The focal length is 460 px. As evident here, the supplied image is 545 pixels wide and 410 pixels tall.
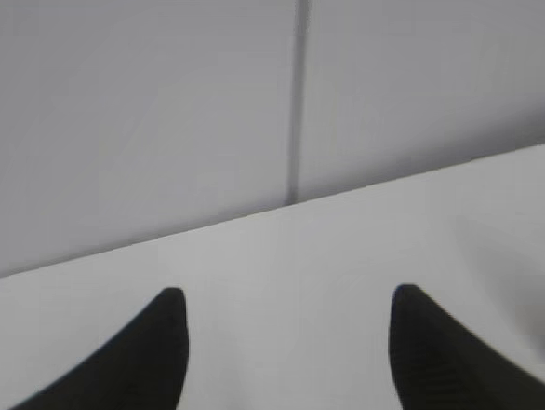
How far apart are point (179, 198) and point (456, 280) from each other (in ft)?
0.774

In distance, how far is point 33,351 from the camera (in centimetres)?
32.4

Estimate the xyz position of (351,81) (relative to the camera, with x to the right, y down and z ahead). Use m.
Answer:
(0.067, -0.105, 0.385)

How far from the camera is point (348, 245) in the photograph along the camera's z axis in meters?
0.390

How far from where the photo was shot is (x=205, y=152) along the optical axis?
1.254 ft

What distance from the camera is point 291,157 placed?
41.8 centimetres

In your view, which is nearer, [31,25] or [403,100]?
[31,25]

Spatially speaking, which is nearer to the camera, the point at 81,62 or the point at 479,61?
the point at 81,62

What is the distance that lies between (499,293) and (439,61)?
20.4cm

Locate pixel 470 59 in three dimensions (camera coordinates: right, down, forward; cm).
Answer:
(18.0, -13.3, 41.4)

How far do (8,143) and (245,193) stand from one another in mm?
193

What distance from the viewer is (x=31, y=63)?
0.970 feet

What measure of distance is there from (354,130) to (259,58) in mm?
125

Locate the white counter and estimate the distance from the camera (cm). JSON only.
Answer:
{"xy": [352, 247], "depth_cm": 38.8}

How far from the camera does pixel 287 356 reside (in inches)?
12.12

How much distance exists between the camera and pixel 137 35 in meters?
0.304

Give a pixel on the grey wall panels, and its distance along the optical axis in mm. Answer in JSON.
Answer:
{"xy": [138, 98], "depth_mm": 333}

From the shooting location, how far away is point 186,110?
35.2cm
